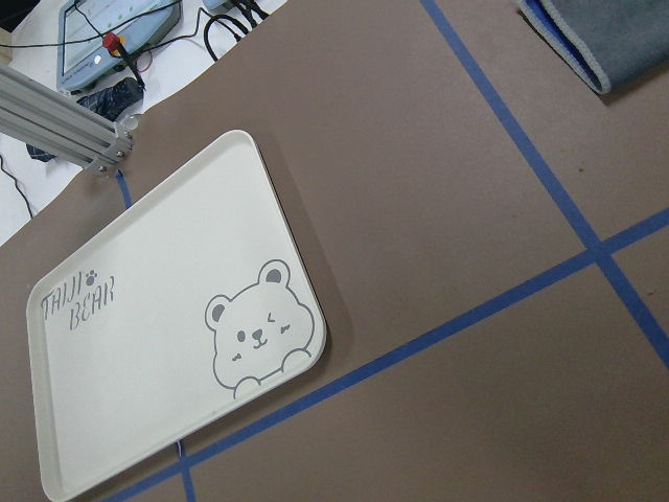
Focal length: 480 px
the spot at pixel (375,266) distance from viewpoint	398 mm
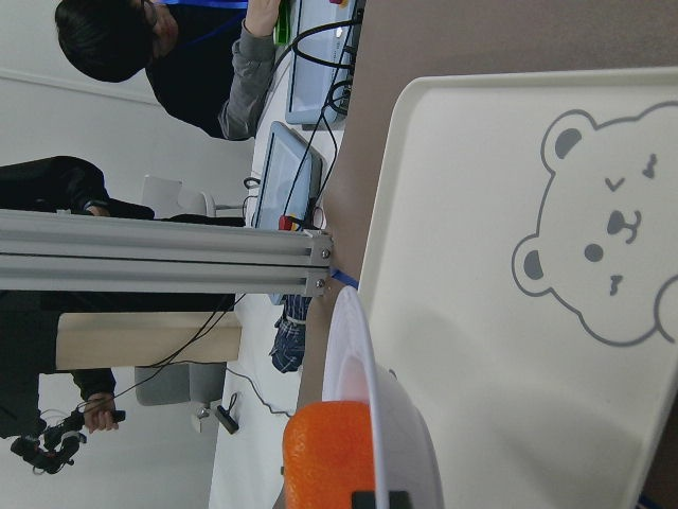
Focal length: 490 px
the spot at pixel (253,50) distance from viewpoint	1006 mm
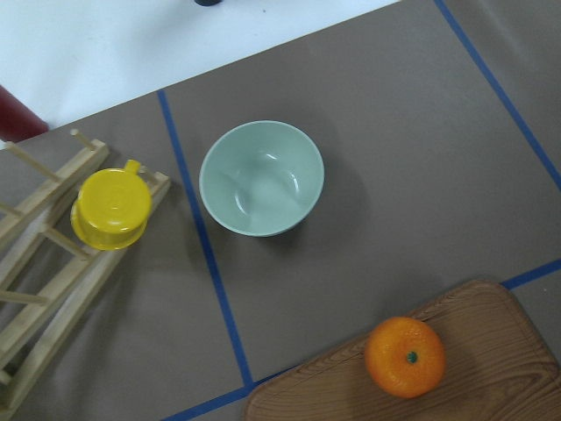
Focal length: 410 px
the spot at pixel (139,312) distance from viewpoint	459 mm
